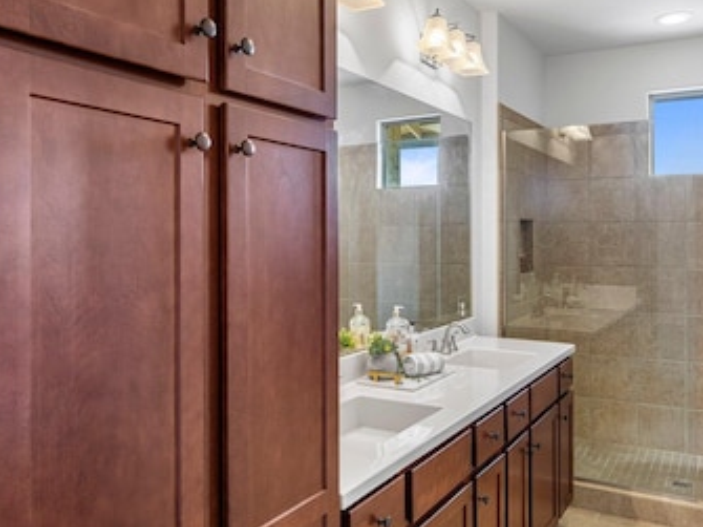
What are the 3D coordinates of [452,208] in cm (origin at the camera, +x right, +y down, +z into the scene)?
(50, -27, 323)

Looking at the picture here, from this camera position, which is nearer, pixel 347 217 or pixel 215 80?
pixel 215 80

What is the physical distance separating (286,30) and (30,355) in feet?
2.46

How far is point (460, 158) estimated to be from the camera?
132 inches

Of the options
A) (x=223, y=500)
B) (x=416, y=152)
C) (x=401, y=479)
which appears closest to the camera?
(x=223, y=500)

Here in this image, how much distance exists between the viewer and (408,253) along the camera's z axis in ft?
9.29

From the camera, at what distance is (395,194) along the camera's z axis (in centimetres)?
272

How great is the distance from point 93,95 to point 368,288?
5.76ft

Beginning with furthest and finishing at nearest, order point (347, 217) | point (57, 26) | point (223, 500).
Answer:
point (347, 217) → point (223, 500) → point (57, 26)

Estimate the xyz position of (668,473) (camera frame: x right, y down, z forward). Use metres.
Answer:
(1.76, 1.16, 3.53)

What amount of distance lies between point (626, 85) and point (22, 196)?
405 centimetres

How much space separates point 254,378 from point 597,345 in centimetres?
320

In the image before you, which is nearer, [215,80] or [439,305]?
[215,80]

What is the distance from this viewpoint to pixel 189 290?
1.03 metres

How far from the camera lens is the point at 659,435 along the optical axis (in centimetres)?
378

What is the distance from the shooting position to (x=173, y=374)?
3.30 feet

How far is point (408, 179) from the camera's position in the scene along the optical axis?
111 inches

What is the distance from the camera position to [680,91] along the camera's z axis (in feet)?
12.9

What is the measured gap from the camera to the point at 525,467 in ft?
7.97

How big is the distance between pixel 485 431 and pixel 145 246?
1.44 m

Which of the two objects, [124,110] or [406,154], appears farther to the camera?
[406,154]

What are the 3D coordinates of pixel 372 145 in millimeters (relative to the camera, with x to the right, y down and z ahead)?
(87, -455, 2583)

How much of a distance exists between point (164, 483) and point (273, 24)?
809 mm
